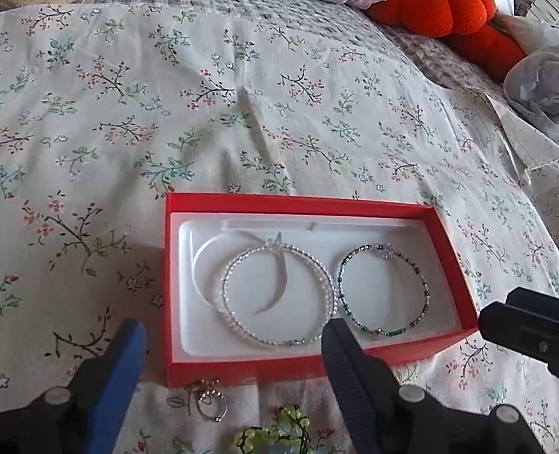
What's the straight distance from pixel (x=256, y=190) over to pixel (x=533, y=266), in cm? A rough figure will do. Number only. 34
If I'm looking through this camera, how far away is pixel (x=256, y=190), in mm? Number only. 262
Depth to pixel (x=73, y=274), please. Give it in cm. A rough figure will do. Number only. 18
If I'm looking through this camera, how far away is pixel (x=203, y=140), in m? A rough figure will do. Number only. 0.28
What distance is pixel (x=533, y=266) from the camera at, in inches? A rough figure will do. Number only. 13
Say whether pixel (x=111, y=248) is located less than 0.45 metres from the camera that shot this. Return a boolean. true
